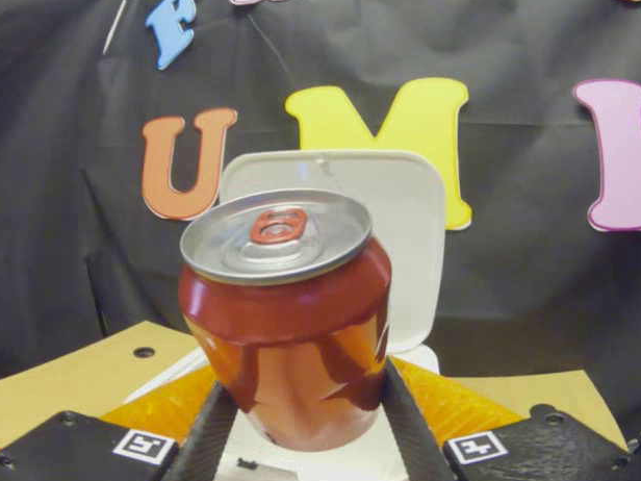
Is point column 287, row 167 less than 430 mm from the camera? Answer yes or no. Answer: yes
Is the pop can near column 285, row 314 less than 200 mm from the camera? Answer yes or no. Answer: yes
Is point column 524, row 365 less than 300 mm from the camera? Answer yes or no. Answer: no
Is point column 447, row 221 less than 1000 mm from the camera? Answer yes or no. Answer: yes
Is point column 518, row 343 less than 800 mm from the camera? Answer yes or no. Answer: yes
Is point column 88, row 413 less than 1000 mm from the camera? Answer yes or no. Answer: yes
